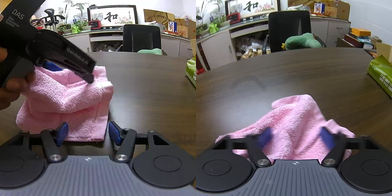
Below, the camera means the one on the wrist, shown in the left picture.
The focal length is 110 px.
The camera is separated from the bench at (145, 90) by 239 mm.
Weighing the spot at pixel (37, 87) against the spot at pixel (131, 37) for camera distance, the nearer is the spot at pixel (37, 87).
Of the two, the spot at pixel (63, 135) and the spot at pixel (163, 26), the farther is the spot at pixel (163, 26).
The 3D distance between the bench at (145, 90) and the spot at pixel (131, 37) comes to 1107 mm.
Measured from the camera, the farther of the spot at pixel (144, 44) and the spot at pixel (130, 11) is the spot at pixel (130, 11).
